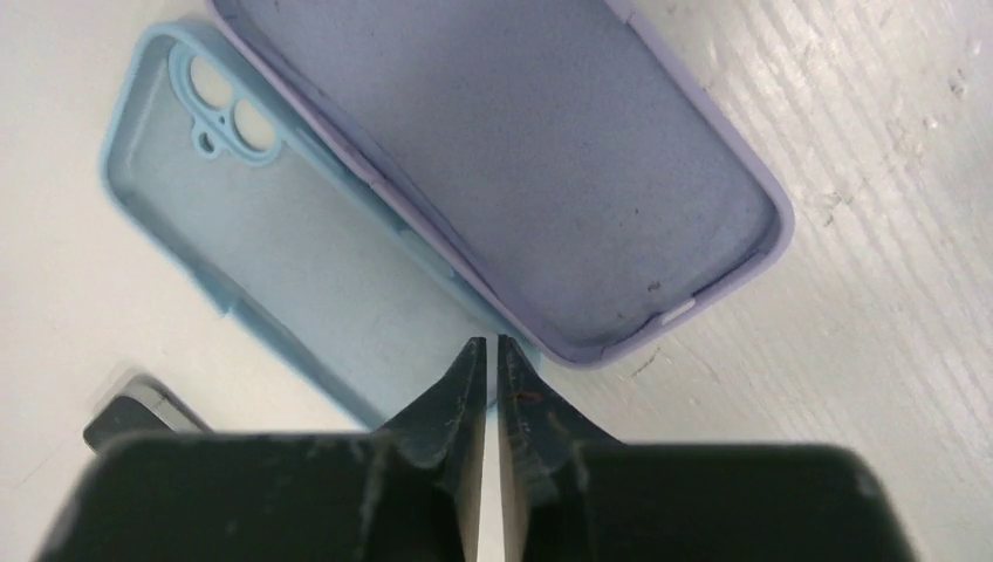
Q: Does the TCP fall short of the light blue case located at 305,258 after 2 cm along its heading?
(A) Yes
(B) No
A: A
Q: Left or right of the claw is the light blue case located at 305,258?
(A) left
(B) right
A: A
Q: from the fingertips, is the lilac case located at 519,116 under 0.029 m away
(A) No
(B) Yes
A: A
